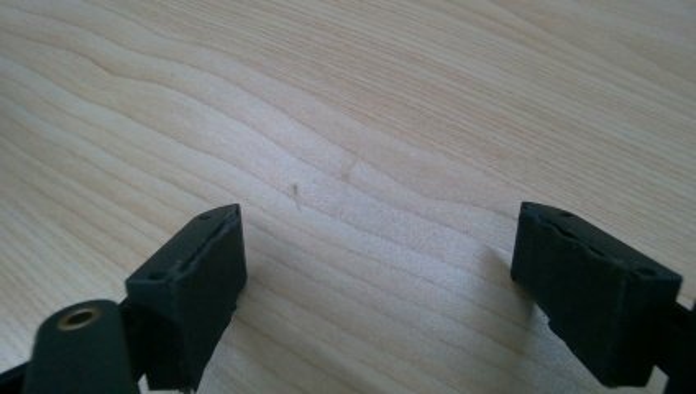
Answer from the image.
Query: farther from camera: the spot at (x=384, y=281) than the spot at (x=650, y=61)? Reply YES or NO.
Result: NO.
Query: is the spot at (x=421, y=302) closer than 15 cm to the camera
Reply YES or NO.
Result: YES.
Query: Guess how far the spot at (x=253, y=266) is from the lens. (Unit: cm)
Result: 10.4 cm.
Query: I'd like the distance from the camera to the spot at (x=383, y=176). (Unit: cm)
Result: 11.9 cm.
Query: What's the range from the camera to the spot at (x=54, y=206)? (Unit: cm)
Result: 11.3 cm.
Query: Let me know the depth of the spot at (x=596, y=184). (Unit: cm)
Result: 11.8 cm.
